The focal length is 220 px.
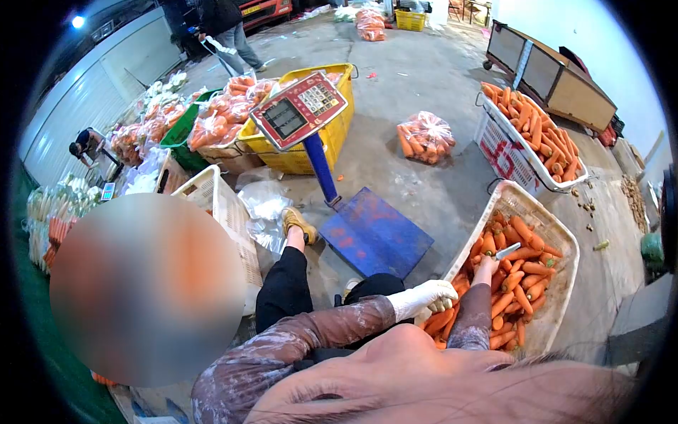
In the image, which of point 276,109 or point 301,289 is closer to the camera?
point 276,109

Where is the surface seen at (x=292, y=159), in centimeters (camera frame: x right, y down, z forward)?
(-22.3, -25.0, 101.3)

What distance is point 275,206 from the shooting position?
1063 millimetres

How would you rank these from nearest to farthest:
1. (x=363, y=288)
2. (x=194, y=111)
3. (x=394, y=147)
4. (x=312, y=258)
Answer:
1. (x=363, y=288)
2. (x=312, y=258)
3. (x=394, y=147)
4. (x=194, y=111)

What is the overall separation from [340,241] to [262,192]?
0.506m

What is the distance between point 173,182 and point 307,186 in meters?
0.939

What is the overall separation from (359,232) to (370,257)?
10.9cm

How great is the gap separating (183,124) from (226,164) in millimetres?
751

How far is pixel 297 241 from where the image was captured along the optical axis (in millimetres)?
884

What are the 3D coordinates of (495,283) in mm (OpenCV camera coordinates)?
(539, 242, 583)

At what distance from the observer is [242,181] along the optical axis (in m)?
1.146

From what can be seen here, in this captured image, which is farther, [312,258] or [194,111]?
[194,111]

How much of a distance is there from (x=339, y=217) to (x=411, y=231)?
0.306m

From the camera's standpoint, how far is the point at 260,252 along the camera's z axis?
99.9cm

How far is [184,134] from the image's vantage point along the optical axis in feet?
4.705

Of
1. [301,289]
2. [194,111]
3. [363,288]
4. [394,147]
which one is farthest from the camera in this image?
[194,111]

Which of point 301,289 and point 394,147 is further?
point 394,147

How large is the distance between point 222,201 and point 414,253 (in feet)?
2.714

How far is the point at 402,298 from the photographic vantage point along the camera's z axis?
39.2cm

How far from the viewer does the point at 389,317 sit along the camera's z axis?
384mm

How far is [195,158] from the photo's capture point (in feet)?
4.294

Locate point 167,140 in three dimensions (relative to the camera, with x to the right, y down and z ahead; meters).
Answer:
(-1.390, -0.593, 1.289)

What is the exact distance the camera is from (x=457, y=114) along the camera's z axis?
1.245 m
